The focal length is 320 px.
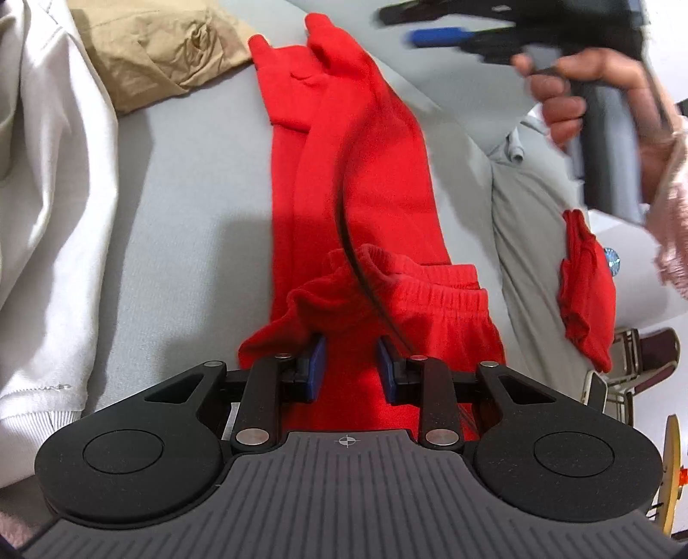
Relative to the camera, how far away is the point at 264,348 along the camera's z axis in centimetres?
12.4

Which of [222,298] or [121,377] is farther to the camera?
[222,298]

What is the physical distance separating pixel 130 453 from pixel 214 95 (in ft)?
0.728

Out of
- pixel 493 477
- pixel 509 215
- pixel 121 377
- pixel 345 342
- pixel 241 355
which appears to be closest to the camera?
pixel 493 477

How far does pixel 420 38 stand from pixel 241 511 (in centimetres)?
31.6

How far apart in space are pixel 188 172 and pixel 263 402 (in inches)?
5.50

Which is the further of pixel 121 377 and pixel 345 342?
pixel 345 342

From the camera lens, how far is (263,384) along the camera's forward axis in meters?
0.080

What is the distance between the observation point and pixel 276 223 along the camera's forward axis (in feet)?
0.582

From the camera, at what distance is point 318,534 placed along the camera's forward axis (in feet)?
0.113

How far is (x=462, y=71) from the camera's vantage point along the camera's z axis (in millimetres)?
432

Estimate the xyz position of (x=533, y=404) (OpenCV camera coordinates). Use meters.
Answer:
(0.045, 0.034, 0.064)

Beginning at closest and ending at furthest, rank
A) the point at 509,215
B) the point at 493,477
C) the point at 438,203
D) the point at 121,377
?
the point at 493,477
the point at 121,377
the point at 438,203
the point at 509,215

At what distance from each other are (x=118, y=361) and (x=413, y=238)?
0.195 metres

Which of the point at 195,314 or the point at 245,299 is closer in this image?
the point at 195,314

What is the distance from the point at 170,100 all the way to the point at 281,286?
0.471ft

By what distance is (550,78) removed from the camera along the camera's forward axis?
14.3 centimetres

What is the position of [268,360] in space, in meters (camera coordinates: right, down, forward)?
(-0.026, 0.030, 0.096)

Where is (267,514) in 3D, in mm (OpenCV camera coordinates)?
(-13, 39, 38)

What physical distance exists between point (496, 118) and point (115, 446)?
0.638 metres

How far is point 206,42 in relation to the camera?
159 millimetres

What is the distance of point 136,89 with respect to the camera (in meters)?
0.129

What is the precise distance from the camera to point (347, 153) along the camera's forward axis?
0.216 m
